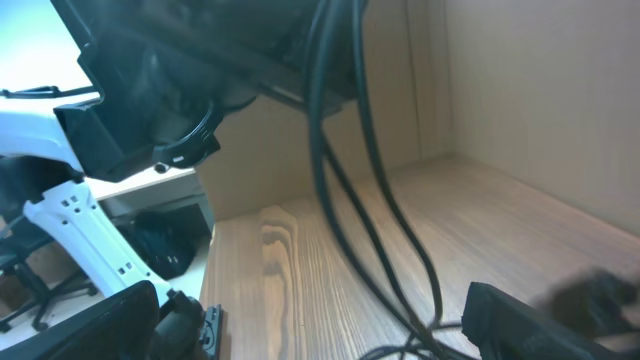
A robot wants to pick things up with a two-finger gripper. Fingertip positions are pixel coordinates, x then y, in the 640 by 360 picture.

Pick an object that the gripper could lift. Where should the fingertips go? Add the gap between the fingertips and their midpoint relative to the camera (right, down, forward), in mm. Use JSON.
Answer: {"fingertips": [[399, 250], [428, 243]], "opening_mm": 60, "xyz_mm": [198, 137, 658]}

